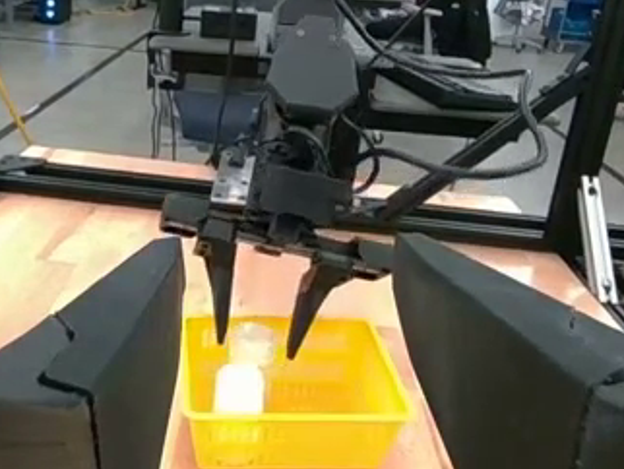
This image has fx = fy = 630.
Before grasping the white container at pixel (241, 386), what lateral and vertical alignment move is needed (inches)?
Answer: Needs 0.2 in left and 9.3 in down to point at the white container at pixel (241, 386).
remaining TCP advance to the white container at pixel (241, 386) (inches)?
Answer: Approximately 9.4 in.
